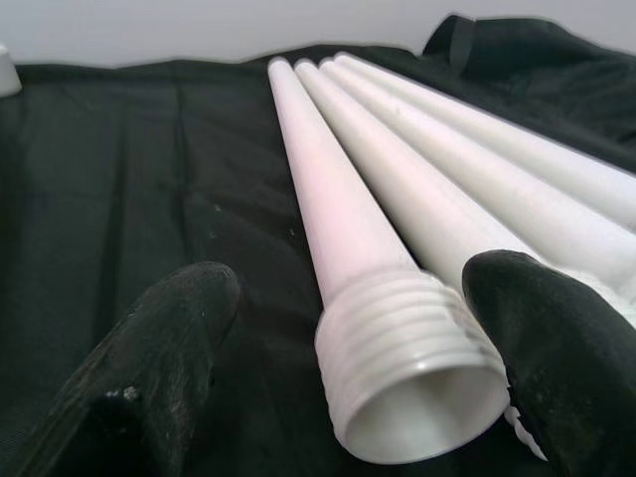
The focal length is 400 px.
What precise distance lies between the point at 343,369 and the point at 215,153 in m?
0.21

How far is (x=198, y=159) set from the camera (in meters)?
0.26

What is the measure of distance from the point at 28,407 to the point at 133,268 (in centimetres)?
6.4

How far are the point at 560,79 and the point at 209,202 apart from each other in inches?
15.66

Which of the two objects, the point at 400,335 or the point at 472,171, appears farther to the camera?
the point at 472,171

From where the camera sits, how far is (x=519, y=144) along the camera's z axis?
0.23 metres

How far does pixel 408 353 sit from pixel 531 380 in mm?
27

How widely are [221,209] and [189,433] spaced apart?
0.492 ft

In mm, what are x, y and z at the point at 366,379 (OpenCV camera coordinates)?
(12, 34, 95)

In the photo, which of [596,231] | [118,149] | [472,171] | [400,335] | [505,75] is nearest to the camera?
[400,335]

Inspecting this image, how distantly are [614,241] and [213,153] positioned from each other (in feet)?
0.74

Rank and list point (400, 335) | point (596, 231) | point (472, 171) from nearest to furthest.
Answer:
point (400, 335), point (596, 231), point (472, 171)

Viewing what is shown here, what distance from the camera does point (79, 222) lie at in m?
0.20

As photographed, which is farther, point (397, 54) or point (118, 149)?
point (397, 54)

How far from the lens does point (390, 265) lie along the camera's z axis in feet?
0.42

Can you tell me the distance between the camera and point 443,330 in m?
0.10

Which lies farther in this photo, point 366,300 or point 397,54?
point 397,54

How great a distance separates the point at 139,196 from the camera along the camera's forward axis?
222mm

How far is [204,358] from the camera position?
73 mm

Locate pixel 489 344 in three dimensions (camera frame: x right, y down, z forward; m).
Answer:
(0.041, 0.026, 0.096)

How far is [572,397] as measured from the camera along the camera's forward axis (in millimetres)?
63

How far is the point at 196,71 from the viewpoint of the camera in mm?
453

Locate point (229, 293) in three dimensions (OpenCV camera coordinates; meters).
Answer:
(-0.019, 0.013, 0.088)
